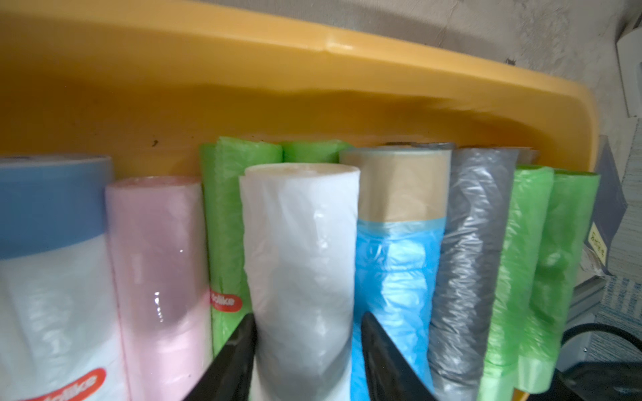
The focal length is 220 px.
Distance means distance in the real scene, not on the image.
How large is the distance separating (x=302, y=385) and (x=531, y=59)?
330 millimetres

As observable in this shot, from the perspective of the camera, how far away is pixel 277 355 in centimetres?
7.9

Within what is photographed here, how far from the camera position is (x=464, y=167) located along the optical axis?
0.098 m

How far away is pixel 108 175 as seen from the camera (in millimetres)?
93

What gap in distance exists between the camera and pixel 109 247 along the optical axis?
0.302ft

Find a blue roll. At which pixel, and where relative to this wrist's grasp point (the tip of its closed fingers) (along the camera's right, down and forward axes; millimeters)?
(395, 264), offset (34, -24, -6)

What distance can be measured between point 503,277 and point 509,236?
24 millimetres

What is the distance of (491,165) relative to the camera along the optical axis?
9.6cm

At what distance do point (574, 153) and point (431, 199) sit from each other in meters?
0.169

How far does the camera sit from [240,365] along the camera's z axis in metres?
0.071

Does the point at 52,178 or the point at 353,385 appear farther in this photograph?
the point at 353,385

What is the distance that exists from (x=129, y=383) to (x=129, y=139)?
0.356 feet

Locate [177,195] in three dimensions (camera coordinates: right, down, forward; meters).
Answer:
(-0.056, 0.001, 0.095)

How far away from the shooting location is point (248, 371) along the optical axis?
0.261 ft

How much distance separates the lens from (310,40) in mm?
69

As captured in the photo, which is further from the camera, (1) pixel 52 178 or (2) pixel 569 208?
(2) pixel 569 208

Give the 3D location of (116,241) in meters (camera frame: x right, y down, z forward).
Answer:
(-0.078, 0.018, 0.091)

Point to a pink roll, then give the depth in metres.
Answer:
(156,243), 0.094 metres

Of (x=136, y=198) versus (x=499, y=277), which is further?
(x=499, y=277)
